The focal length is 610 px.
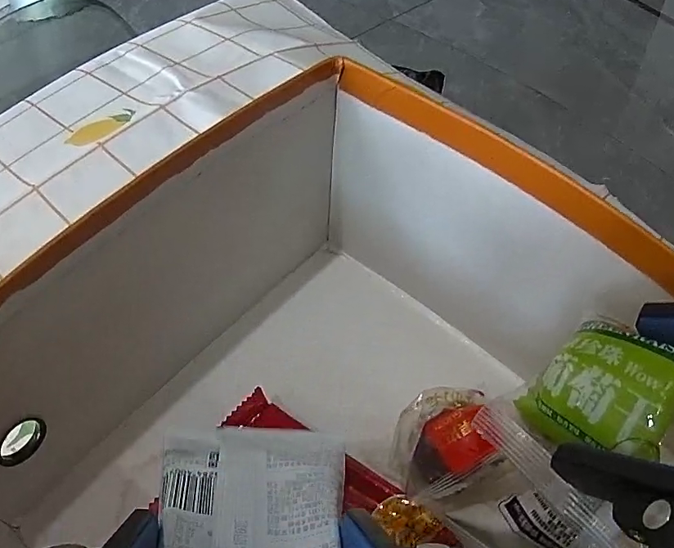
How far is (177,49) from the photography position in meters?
0.445

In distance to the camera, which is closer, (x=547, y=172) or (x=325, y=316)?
(x=547, y=172)

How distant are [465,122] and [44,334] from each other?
0.540ft

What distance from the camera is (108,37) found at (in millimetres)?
1235

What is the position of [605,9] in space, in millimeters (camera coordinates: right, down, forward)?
(776, -778, 1517)

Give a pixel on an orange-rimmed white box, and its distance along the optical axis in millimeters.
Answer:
(493, 143), 216 millimeters

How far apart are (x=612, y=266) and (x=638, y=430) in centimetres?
8.1

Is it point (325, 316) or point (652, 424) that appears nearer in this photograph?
point (652, 424)

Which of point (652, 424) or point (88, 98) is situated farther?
point (88, 98)

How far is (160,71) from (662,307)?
37.7 cm

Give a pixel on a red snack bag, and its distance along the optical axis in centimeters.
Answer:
(261, 410), 24.2 centimeters

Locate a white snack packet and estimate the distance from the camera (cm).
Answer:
(254, 536), 13.9 cm

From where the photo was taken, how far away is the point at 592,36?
4.550ft

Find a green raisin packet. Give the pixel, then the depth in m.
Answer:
(604, 389), 0.155 m

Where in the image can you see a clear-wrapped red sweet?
(457,438)

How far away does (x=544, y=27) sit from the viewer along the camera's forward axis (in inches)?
54.16

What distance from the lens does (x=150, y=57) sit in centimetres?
43.6

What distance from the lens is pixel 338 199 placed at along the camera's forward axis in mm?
296

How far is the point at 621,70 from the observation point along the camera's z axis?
1299mm

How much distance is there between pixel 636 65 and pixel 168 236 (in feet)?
4.827

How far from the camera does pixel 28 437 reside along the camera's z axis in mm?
203

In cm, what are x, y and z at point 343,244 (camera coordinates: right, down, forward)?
(0.3, -1.6, 31.7)
